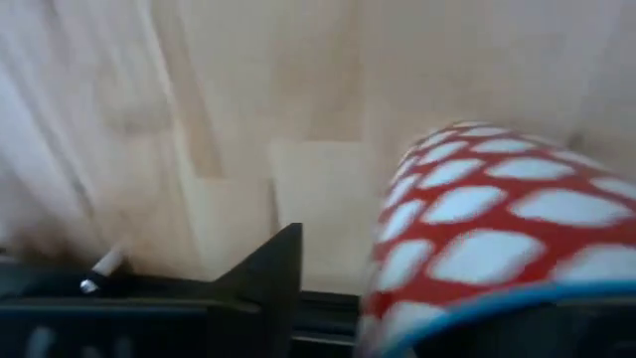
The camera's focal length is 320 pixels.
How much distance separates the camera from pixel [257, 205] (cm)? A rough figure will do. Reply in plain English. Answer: Somewhere near 18 centimetres.
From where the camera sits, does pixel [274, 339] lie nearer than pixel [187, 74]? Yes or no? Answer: yes
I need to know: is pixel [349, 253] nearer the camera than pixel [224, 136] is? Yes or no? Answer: no
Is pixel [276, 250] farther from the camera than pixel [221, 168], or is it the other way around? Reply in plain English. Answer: That would be pixel [221, 168].
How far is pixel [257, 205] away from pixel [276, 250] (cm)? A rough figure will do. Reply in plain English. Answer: Best guess: 10 centimetres.
